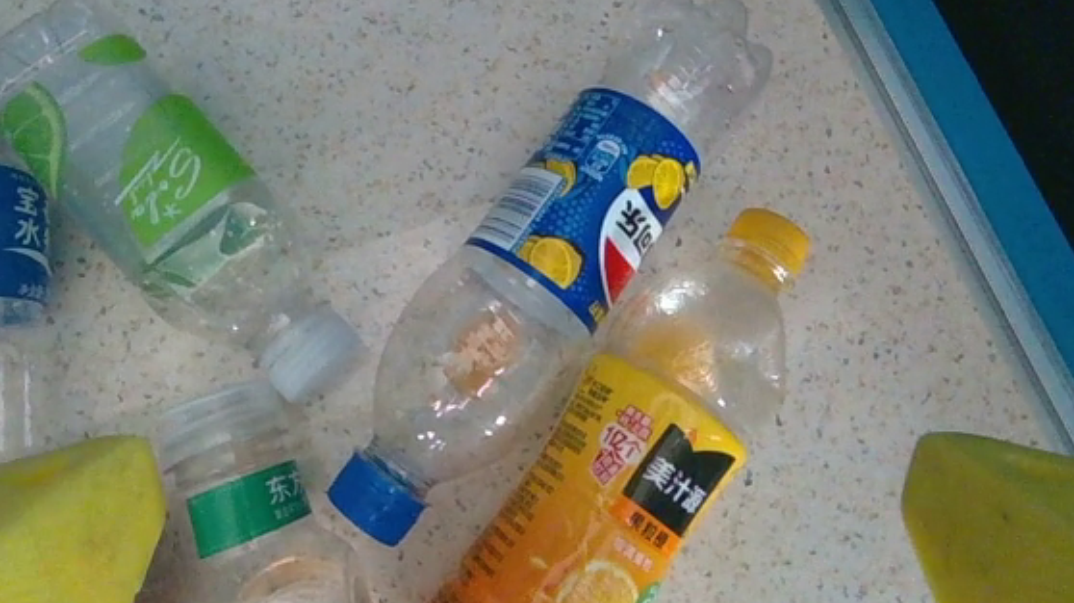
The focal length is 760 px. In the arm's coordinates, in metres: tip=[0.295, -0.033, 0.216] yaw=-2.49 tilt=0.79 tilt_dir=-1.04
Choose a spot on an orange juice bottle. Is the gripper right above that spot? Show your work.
Orange juice bottle: pixel (568, 565)
Going straight down, the gripper lands at: (469, 456)
Gap right in the image ≈ 0.030 m
Gap up in the image ≈ -0.032 m
Image right, in the arm's axes = (cos(yaw), sin(yaw)) = (cos(-2.49), sin(-2.49)) = (-0.795, -0.606)
Image up, in the arm's axes = (-sin(yaw), cos(yaw)) = (0.606, -0.795)
Move = gap right × image right + gap up × image up = 0.030 × (-0.795, -0.606) + (-0.032) × (0.606, -0.795) = (-0.043, 0.007) m
Goal = tip + move = (0.295, -0.033) + (-0.043, 0.007) = (0.252, -0.026) m
Length of the move = √((-0.043)² + 0.007²) = 0.044 m
Lined up (within 0.02 m)? 0.044 ≥ 0.02, so no
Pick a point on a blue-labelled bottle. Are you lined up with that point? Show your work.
Blue-labelled bottle: pixel (509, 314)
Going straight down, the gripper lands at: (469, 456)
Gap right in the image ≈ 0.013 m
Gap up in the image ≈ 0.044 m
Image right, in the arm's axes = (cos(yaw), sin(yaw)) = (cos(-2.49), sin(-2.49)) = (-0.795, -0.606)
Image up, in the arm's axes = (-sin(yaw), cos(yaw)) = (0.606, -0.795)
Move = gap right × image right + gap up × image up = 0.013 × (-0.795, -0.606) + 0.044 × (0.606, -0.795) = (0.016, -0.043) m
Goal = tip + move = (0.295, -0.033) + (0.016, -0.043) = (0.311, -0.076) m
Length of the move = √(0.016² + (-0.043)²) = 0.046 m
Lined up (within 0.02 m)? 0.046 ≥ 0.02, so no
